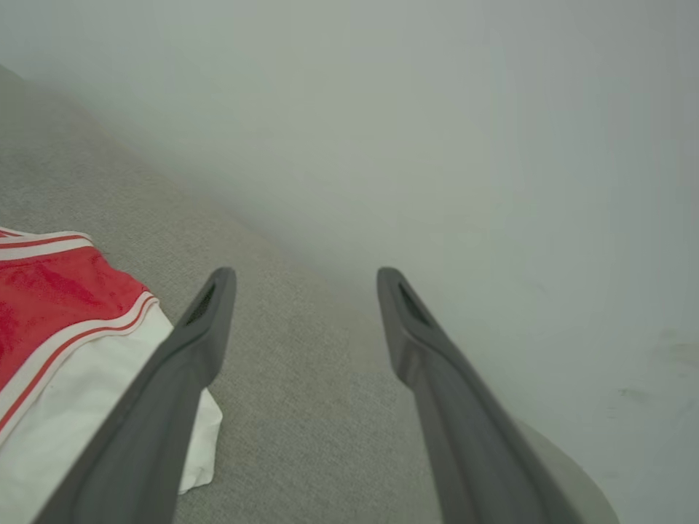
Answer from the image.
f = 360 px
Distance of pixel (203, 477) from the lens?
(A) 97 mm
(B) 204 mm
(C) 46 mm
(B)

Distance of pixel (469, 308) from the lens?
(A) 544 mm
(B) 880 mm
(A)

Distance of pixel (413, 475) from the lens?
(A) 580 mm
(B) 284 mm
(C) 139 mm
(B)

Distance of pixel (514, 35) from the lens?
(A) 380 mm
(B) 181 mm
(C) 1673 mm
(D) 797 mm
(A)

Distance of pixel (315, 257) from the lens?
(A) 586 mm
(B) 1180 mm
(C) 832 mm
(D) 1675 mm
(A)

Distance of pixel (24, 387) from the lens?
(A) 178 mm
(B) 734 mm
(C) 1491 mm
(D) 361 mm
(A)

